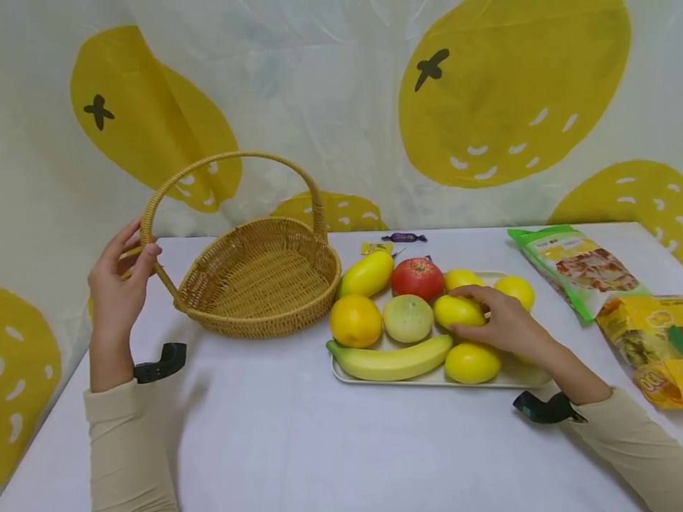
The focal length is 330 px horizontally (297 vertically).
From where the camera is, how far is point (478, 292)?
0.45 metres

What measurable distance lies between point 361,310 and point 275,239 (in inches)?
10.51

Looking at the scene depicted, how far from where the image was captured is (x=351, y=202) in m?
0.65

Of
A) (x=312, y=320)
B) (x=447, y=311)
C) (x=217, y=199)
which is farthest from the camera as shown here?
(x=217, y=199)

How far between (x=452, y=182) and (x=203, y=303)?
0.51 m

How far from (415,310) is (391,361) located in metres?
0.08

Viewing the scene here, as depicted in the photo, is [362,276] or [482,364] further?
[362,276]

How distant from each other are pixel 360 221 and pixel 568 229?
38.5cm

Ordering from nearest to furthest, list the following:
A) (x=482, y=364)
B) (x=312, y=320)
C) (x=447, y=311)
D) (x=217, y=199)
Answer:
1. (x=482, y=364)
2. (x=447, y=311)
3. (x=312, y=320)
4. (x=217, y=199)

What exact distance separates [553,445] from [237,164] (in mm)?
629

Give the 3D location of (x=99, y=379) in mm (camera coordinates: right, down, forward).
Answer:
(-255, 145, 348)

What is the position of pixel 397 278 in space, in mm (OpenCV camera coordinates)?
(88, 39, 529)

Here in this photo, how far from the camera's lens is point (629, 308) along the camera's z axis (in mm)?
446

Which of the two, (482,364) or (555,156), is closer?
(482,364)

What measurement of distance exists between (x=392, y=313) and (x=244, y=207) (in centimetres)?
37.9

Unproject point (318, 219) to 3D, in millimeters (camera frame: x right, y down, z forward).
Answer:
(-38, -65, 539)

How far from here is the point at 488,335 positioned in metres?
0.41

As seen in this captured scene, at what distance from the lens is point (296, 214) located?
0.66 metres

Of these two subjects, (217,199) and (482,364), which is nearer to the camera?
(482,364)

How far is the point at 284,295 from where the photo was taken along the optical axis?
585mm

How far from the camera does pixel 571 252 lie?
56.1 centimetres

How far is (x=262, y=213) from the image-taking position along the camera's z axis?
666mm

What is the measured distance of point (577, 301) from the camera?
20.39 inches
